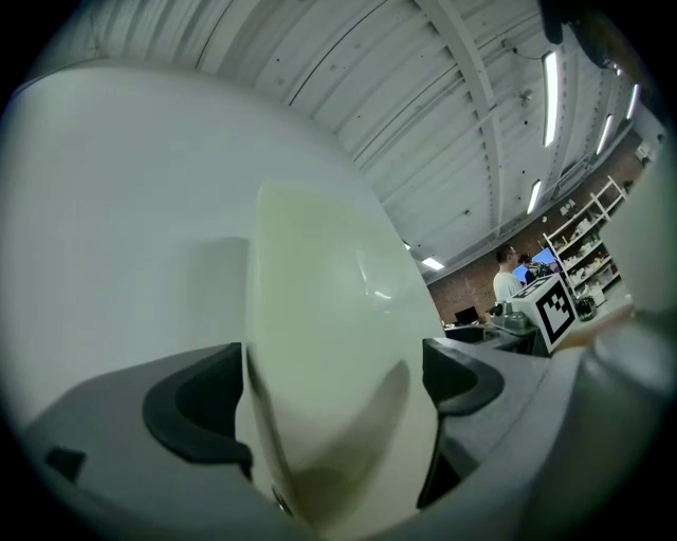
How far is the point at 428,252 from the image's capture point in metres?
3.831

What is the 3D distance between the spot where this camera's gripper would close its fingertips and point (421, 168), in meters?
2.268

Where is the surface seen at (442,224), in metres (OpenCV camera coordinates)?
(2.103, -0.874, 2.838)

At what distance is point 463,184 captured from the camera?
1965 millimetres

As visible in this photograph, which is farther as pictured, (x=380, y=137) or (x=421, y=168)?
(x=421, y=168)

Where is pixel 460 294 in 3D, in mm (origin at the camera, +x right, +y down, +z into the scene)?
(4236, 929, 4718)

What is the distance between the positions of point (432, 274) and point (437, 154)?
4524 mm

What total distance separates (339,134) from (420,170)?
115.4 centimetres

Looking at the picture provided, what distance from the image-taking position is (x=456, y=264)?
4768 millimetres

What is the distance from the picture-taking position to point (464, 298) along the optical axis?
457.5 centimetres

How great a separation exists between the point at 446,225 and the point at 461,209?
45.4 centimetres

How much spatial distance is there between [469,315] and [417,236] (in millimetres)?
3611

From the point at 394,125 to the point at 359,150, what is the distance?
42.3cm

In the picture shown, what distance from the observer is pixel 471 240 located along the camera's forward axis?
3824 millimetres

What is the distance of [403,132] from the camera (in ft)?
4.075

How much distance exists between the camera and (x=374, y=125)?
1143 mm

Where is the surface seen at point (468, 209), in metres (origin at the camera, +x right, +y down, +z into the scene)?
(2.561, -1.150, 2.548)

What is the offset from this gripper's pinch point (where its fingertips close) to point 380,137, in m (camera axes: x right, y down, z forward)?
(0.396, -1.317, 1.162)

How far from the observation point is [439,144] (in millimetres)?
1377

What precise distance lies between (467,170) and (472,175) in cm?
20.2

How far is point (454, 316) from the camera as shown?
4.664 metres
